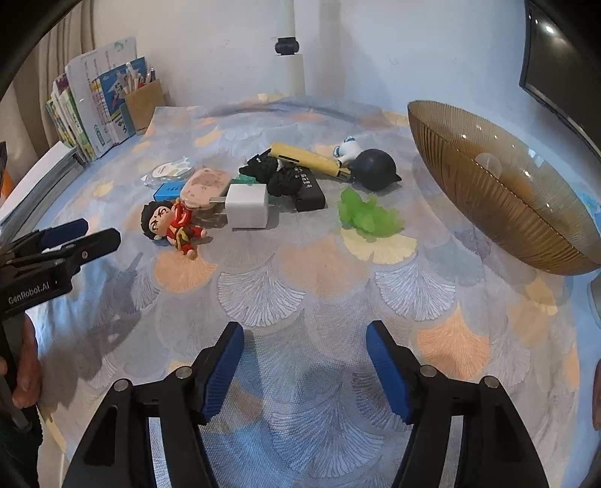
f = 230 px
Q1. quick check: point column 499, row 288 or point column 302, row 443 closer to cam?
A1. Point column 302, row 443.

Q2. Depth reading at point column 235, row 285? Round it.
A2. 0.14 m.

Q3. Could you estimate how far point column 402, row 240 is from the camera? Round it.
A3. 0.16 m.

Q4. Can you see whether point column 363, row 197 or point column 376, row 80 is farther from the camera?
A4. Point column 376, row 80.

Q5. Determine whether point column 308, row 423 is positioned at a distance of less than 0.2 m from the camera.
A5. Yes.

